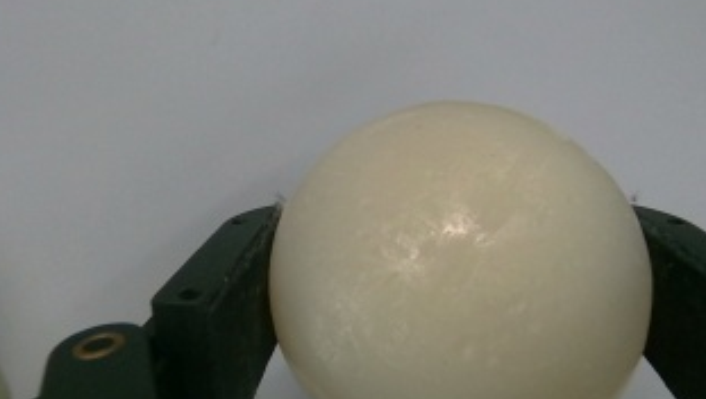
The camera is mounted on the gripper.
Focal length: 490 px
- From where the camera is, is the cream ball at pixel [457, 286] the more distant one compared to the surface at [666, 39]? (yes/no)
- No
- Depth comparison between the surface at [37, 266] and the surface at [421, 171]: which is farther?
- The surface at [37, 266], I'd say.
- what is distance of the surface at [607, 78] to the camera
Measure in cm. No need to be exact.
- It's roughly 18 centimetres from the lens.
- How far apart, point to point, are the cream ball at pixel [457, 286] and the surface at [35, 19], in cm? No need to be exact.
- Somewhere around 23 centimetres.
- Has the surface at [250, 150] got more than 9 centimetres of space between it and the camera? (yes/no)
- Yes
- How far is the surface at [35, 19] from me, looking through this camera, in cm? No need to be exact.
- Roughly 22 centimetres.
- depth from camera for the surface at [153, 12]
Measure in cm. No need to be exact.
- Looks like 22 centimetres.
